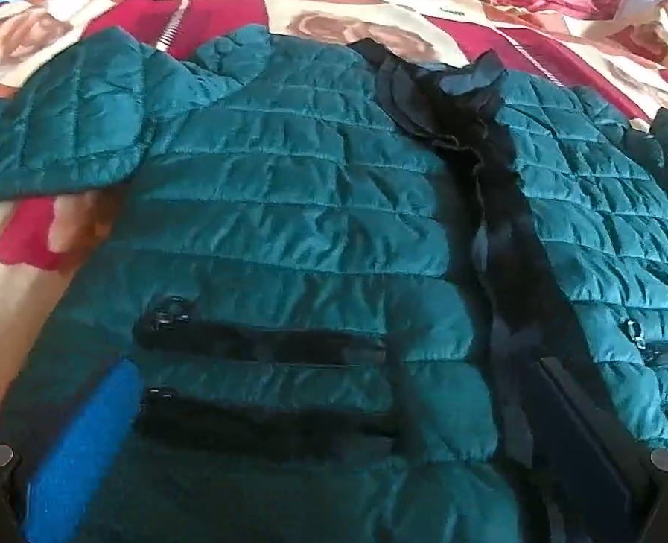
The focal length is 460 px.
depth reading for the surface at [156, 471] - 14.9 cm
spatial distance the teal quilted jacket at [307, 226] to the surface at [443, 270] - 7.5 cm
